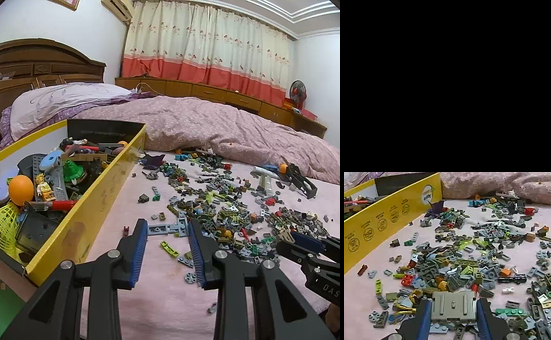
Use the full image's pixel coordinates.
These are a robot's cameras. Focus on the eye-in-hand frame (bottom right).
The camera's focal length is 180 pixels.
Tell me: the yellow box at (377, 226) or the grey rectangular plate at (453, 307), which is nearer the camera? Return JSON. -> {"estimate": "grey rectangular plate"}
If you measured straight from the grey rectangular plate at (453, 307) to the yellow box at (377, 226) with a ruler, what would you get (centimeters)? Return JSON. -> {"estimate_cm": 29.0}
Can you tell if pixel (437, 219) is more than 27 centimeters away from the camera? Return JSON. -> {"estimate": true}
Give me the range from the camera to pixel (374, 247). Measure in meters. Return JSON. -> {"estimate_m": 0.355}
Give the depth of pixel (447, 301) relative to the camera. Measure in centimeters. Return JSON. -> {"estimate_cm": 12.4}
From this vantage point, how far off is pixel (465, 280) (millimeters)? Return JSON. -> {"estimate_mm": 229}
